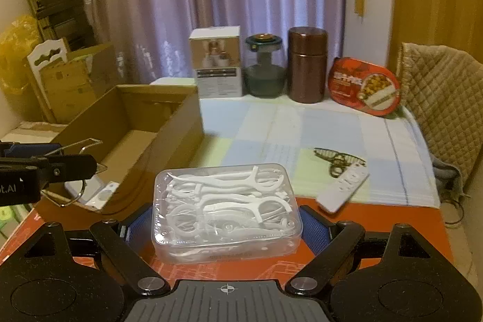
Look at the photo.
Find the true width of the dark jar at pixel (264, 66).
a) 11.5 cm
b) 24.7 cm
a
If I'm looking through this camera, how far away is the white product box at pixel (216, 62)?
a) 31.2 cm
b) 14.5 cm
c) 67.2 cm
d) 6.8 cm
c
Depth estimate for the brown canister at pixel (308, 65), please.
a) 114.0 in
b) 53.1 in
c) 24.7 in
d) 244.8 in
c
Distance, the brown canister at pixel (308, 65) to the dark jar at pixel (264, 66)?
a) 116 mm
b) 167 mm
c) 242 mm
a
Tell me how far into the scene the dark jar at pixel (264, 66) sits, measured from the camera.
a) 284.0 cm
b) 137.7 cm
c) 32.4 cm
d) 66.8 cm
d
